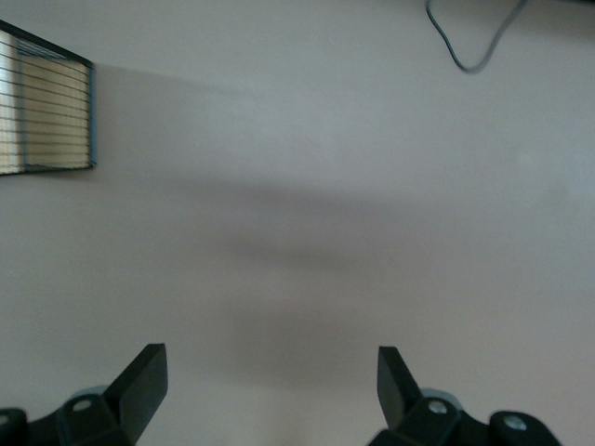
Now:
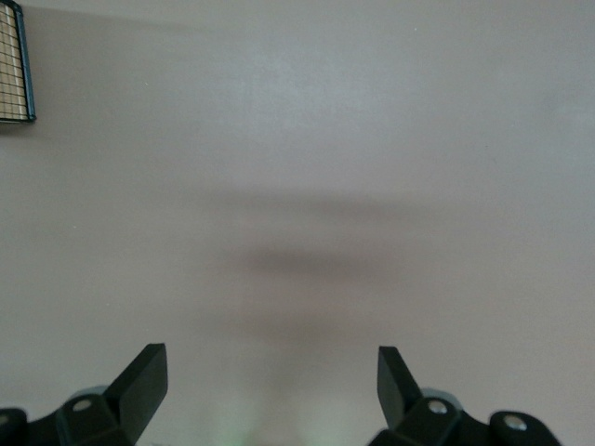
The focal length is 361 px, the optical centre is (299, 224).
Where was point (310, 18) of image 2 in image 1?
[360, 93]
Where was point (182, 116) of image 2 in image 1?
[234, 172]
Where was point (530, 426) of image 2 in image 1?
on the gripper
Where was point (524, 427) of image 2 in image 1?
on the gripper
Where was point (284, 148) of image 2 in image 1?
[326, 207]
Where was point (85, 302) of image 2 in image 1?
[124, 336]
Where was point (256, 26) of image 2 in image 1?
[310, 96]
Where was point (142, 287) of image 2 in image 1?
[180, 325]
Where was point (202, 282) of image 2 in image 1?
[237, 324]
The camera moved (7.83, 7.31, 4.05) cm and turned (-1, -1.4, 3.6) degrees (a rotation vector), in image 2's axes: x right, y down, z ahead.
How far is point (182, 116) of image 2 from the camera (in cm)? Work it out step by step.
Same point in image 1: (234, 172)
Lens distortion: small
Corrected for the turn = (234, 172) rotated by (1, 1.4, -3.6) degrees = (240, 170)
Disparity in x = 240 − 182 = 58 px
Pixels from centre = 240 − 299 = -59 px
Depth = (focal length × move right − pixels from centre × move ahead) / disparity = (361 × 7.83 − (-59) × 4.05) / 58 = (2826.63 − (-238.95)) / 58 = 3065.58 / 58 = 52.9 cm
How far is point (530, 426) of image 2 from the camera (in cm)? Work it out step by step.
Same point in image 1: it moves with the camera, so can't triangulate
Depth ≈ 9.3 cm
